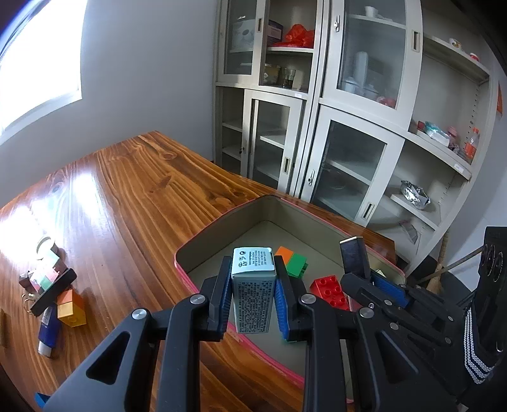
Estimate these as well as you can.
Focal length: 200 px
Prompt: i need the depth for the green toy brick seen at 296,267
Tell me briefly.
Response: Somewhere near 0.224 meters.

